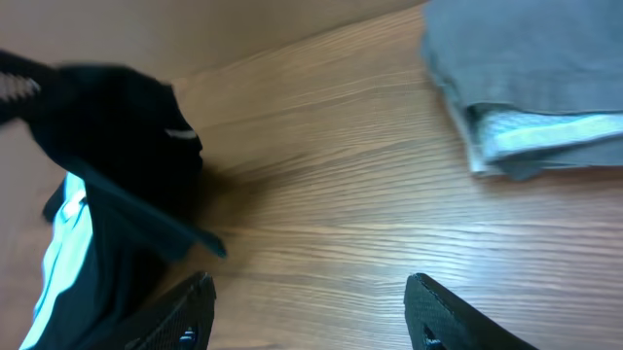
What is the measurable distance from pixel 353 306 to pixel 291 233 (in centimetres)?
13.8

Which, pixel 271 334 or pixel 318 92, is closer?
pixel 271 334

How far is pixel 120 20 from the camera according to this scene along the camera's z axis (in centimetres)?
61.4

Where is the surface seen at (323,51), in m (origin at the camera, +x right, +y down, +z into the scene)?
(0.028, -0.229, 0.587)

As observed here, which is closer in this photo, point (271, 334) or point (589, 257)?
point (589, 257)

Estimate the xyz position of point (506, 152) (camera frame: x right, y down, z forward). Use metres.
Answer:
(0.190, -0.021, 0.301)

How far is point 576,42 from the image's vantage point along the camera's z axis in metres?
0.311

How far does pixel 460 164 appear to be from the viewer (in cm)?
40.7

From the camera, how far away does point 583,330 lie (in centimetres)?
30.2

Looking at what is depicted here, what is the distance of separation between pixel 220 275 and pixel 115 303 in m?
0.227

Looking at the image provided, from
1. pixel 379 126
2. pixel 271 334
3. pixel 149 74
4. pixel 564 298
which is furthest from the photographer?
pixel 149 74

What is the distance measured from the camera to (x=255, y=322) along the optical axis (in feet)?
1.486

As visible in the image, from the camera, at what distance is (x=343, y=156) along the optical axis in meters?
0.488

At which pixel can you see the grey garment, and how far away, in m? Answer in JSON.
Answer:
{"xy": [545, 58], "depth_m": 0.309}

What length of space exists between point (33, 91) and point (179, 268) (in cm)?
38.8

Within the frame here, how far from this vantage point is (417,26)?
0.516 metres

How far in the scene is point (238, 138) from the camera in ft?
1.980

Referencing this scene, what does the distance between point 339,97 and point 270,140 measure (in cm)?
14.3
